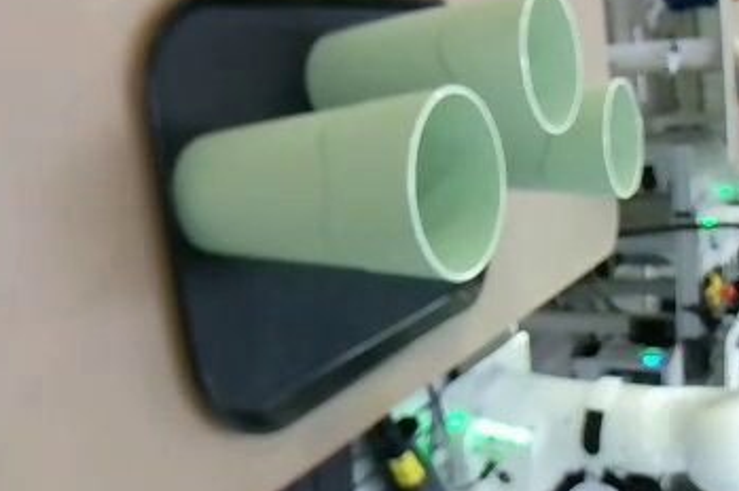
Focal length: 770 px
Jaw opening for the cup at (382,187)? Probably around 7.0 cm.
